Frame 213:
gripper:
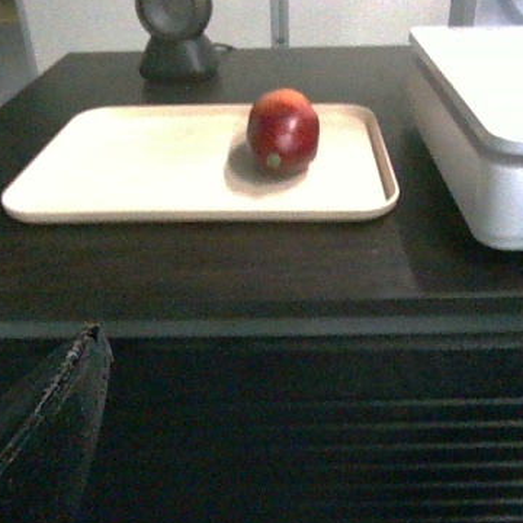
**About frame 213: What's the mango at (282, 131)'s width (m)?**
0.058

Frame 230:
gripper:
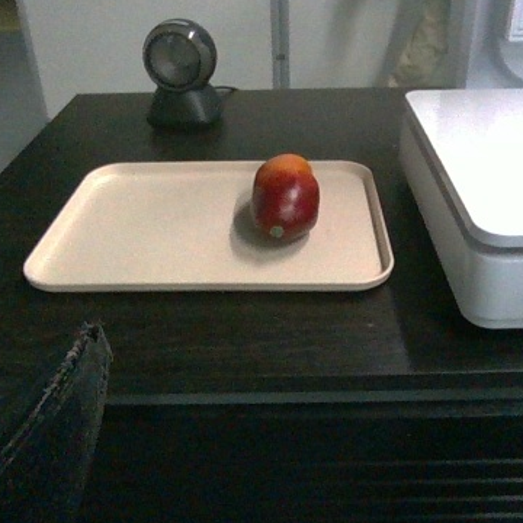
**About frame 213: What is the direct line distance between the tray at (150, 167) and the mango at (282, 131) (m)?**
0.130

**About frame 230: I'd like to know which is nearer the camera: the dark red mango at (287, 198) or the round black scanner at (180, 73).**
dark red mango

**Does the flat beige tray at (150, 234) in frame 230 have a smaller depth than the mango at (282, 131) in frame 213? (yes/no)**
no

